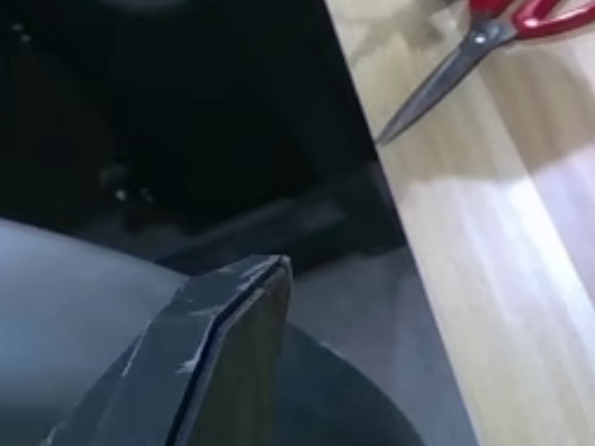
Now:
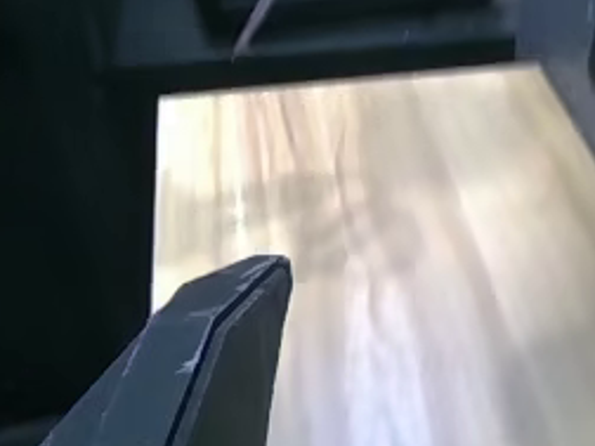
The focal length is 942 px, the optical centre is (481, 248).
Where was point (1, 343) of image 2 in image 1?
[177, 147]
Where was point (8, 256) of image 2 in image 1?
[157, 55]
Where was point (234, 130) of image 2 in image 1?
out of view
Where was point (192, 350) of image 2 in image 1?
on the gripper
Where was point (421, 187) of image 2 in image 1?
out of view
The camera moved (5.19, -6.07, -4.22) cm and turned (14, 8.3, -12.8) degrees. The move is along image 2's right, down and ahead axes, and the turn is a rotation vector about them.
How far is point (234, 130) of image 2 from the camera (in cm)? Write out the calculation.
Same point in image 1: out of view, so can't triangulate
Depth by eye ≈ 65.6 cm
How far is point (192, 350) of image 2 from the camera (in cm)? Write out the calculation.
Same point in image 1: it moves with the camera, so can't triangulate
Depth by eye ≈ 9.9 cm
